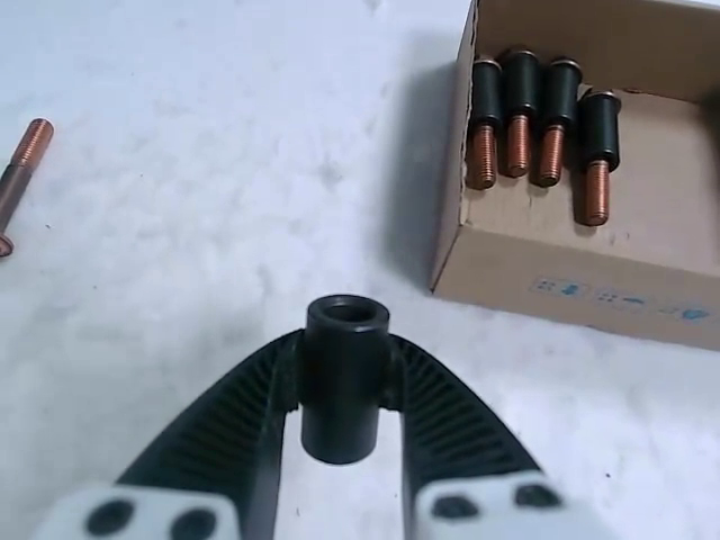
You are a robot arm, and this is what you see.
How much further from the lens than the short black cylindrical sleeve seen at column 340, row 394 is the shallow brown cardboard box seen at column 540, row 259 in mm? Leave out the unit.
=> 42
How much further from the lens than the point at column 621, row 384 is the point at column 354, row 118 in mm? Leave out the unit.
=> 64
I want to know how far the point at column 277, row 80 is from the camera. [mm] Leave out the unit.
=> 268
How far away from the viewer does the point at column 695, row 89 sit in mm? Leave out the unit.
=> 257
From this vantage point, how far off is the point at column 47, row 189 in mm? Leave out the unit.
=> 229
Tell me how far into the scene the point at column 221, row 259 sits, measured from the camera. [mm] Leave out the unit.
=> 214
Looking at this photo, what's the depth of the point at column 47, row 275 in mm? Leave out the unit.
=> 208
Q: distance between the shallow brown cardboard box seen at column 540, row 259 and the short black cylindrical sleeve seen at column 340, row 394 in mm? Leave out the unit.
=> 83
